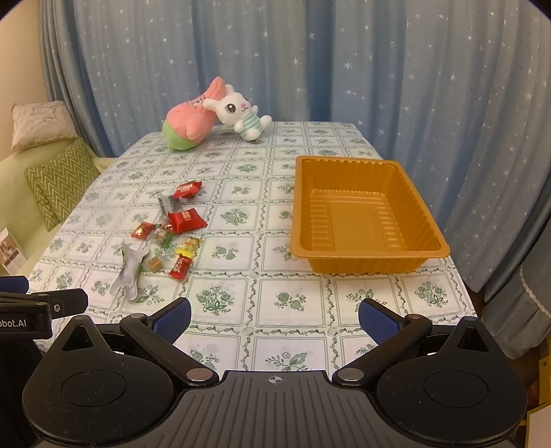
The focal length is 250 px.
Q1. Find the distance between the orange tray at pixel column 365, row 255 and the camera.
A1. around 11.7 inches

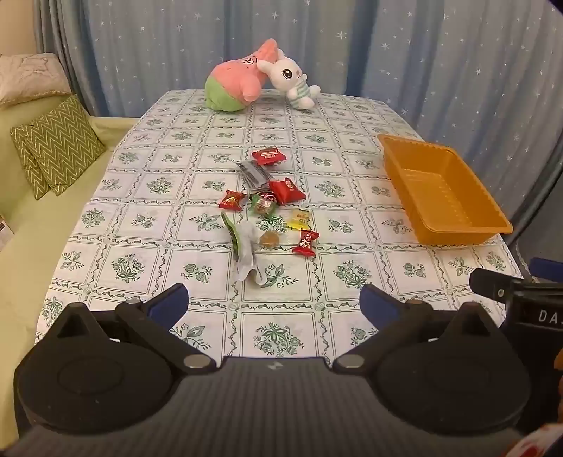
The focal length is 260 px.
Q2. Find the distance between the table at pixel column 352, row 338 and the camera.
A2. around 10.8 inches

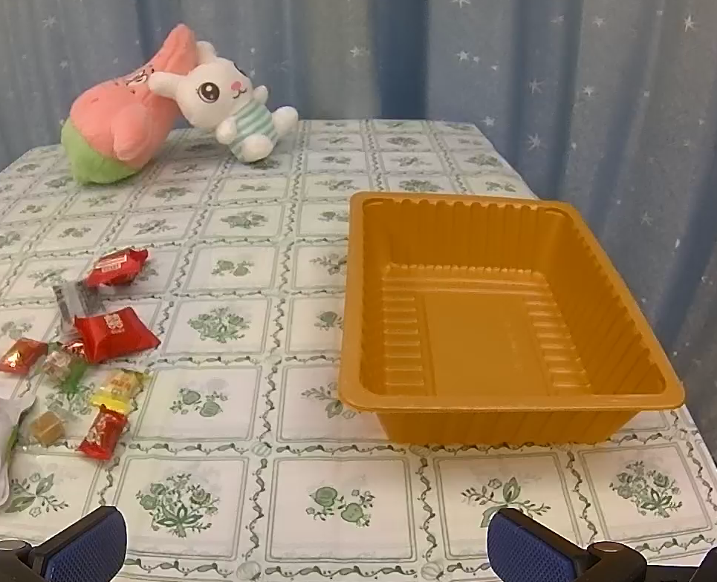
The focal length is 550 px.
Q3. Find the distance between the empty orange tray at pixel column 502, row 323 and the camera.
A3. around 18.3 inches

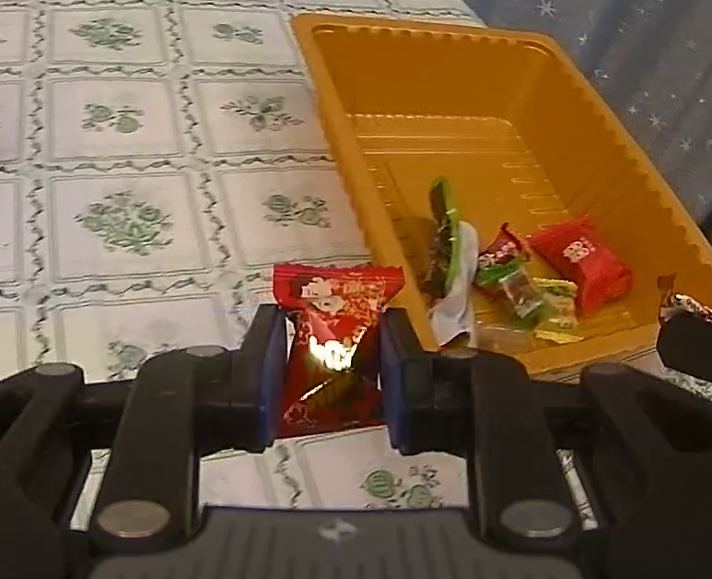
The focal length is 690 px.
Q4. Find the distance between the red candy packet at pixel column 332, row 347 and the camera.
A4. around 5.8 inches

